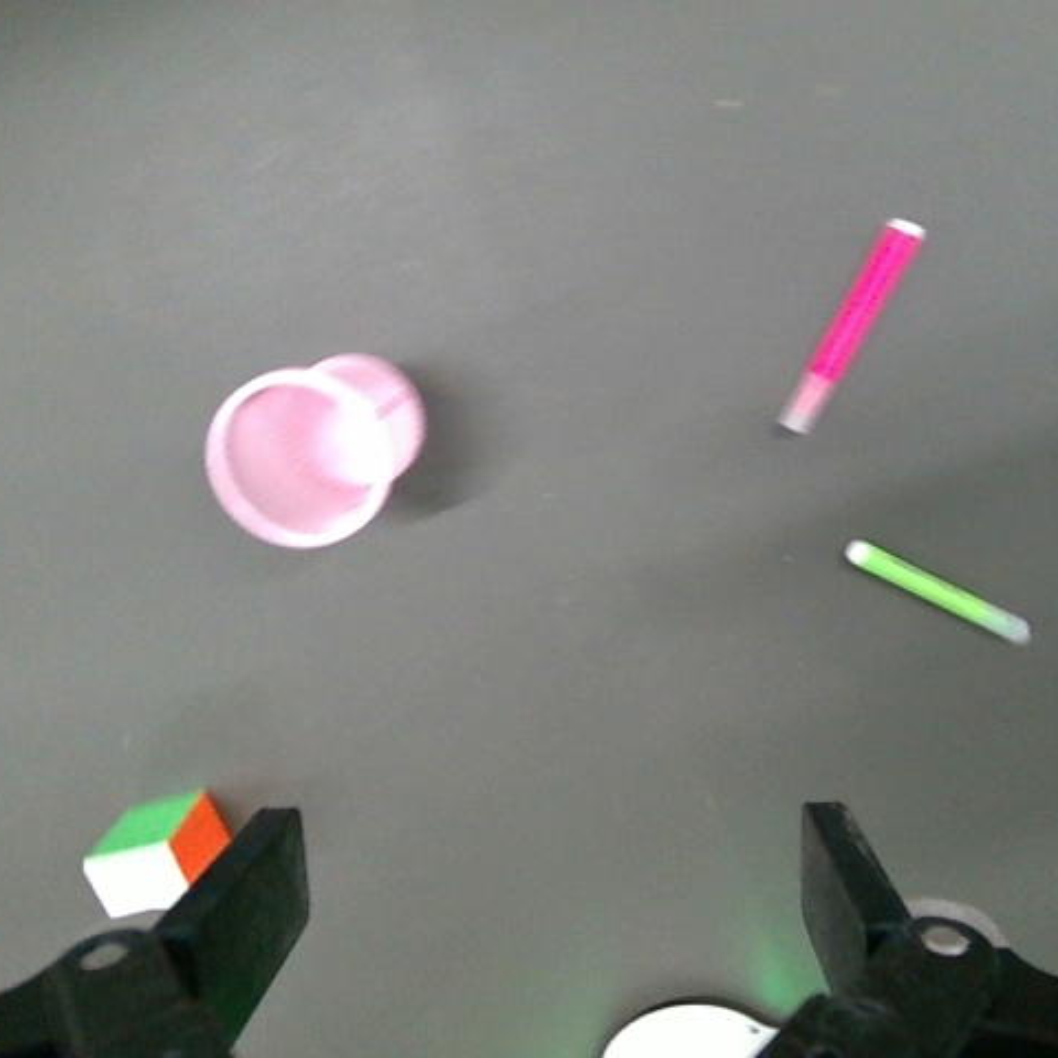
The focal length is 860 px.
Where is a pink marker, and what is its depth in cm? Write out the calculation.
Location: (900, 241)
Opposite edges: (796, 430), (909, 223)
Apparent span = sqrt((909 - 796)^2 + (430 - 223)^2) = 236 px
Physical span ≈ 13.3 cm
Depth = focal length * physical span / apparent span = 860 * 13.3 / 236 = 48.5 cm
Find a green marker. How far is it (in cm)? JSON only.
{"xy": [860, 552], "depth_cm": 53.9}
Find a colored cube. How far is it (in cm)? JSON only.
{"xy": [159, 847], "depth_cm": 54.9}
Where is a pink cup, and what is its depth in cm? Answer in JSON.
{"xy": [311, 446], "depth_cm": 52.0}
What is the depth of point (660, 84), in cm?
46.4
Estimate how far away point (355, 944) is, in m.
0.646
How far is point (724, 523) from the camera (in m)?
0.542
